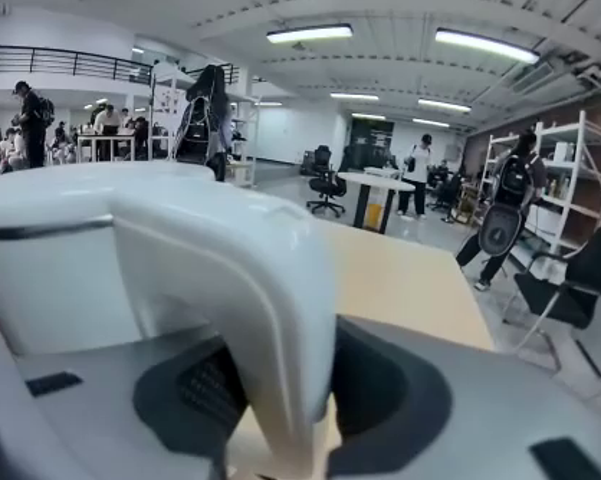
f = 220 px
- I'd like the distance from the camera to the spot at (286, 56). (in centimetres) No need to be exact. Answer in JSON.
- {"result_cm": 342}
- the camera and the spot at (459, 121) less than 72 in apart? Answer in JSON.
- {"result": false}
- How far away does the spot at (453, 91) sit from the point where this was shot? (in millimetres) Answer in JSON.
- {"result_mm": 3624}
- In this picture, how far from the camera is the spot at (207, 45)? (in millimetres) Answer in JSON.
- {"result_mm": 2674}
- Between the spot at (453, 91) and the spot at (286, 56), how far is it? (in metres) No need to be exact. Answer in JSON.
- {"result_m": 3.83}
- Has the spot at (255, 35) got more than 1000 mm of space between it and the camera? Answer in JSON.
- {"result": true}
